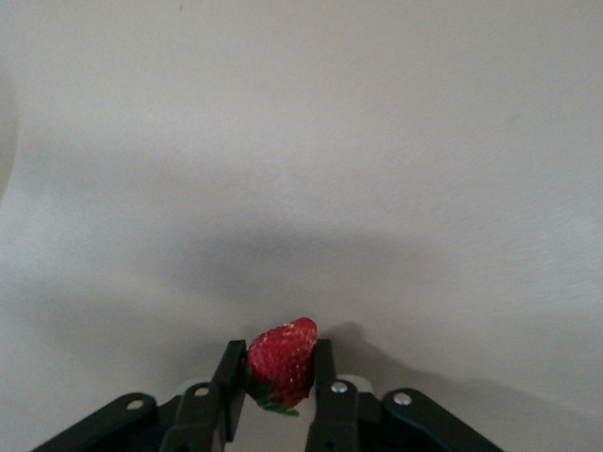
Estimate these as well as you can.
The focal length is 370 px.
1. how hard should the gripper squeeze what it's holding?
gently, so it doesn't get crushed
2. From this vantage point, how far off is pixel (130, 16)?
approx. 9.4 inches
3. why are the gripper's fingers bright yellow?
they're not, they're black
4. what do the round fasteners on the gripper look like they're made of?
shiny metal
